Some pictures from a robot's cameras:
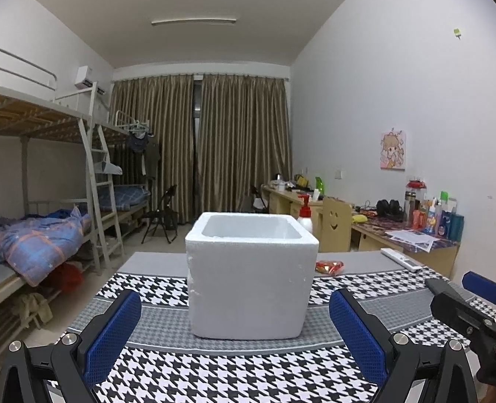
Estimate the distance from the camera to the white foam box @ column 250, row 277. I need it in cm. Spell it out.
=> twenty-eight centimetres
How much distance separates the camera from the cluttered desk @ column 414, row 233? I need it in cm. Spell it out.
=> one hundred centimetres
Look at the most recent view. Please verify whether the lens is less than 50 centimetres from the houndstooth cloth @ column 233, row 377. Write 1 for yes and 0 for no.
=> 1
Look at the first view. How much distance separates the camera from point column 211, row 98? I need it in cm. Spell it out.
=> three hundred seventy-six centimetres
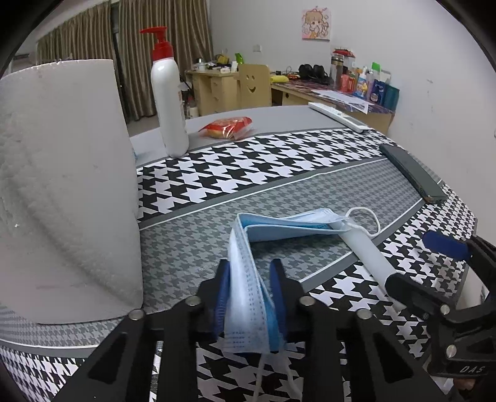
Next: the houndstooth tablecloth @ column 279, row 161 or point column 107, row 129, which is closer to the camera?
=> point column 107, row 129
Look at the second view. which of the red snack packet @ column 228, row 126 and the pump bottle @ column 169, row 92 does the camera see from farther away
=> the red snack packet
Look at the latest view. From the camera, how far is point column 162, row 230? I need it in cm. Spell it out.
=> seventeen centimetres
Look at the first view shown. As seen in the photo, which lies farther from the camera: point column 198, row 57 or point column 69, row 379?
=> point column 198, row 57
